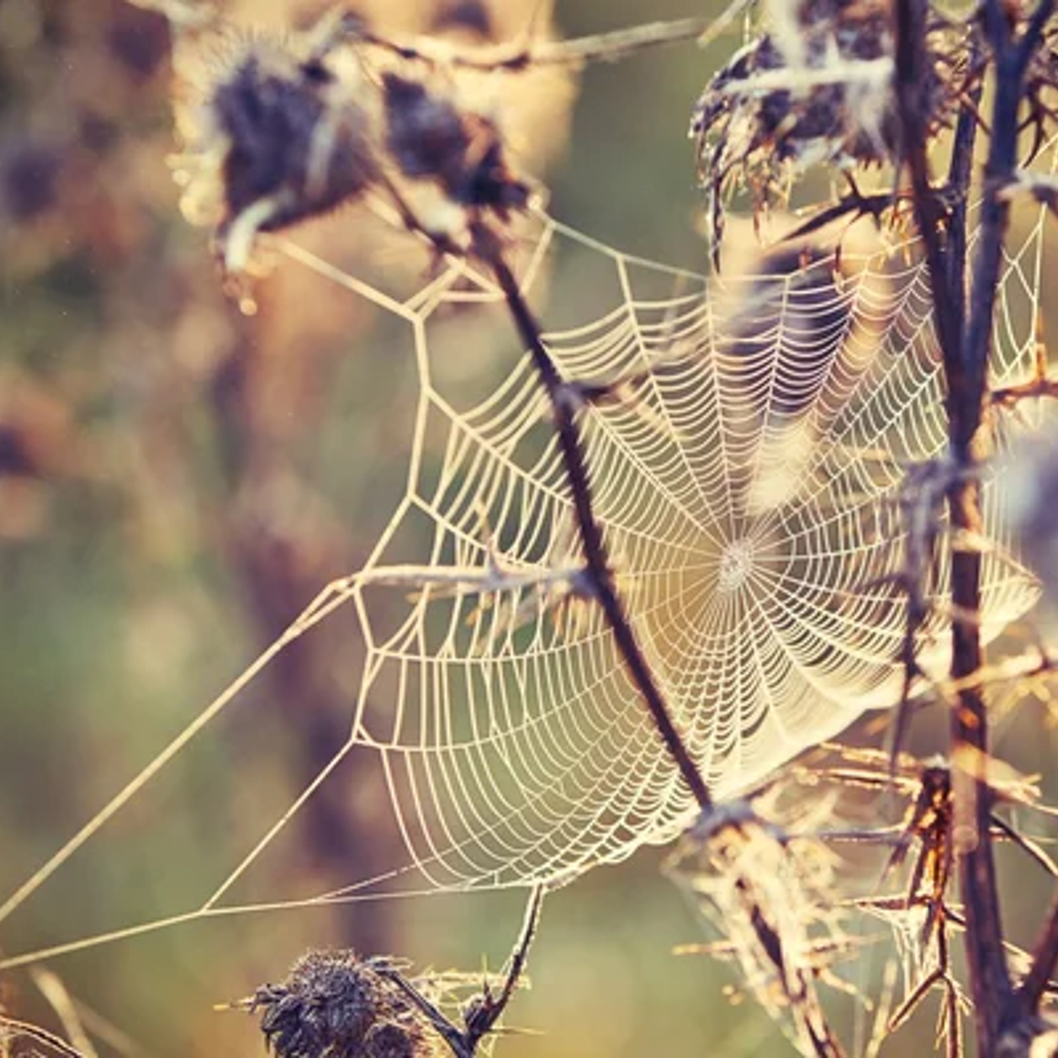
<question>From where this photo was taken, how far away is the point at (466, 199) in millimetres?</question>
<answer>282</answer>
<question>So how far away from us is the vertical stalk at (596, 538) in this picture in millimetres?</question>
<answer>302</answer>
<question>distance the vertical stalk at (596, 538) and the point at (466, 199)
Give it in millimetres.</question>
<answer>51</answer>
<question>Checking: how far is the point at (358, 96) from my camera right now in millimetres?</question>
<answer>281</answer>
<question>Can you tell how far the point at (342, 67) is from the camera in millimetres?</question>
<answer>285</answer>
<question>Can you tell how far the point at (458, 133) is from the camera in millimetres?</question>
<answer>282</answer>
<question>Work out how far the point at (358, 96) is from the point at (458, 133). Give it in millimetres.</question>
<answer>14</answer>
